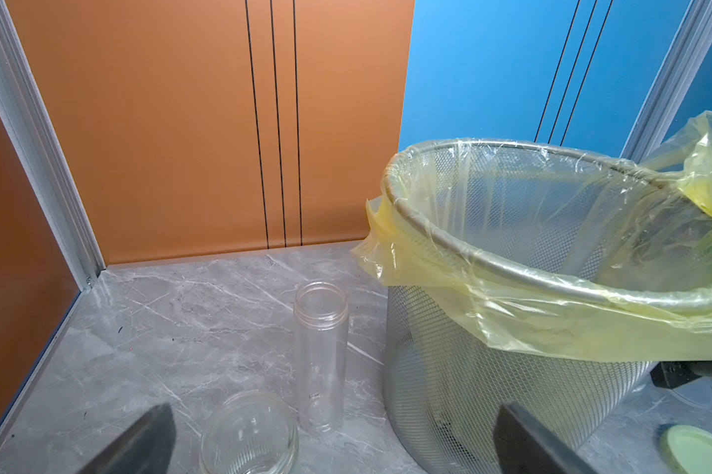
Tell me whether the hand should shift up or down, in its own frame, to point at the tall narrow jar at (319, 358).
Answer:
down
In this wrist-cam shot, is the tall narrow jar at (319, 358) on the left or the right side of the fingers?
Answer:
left
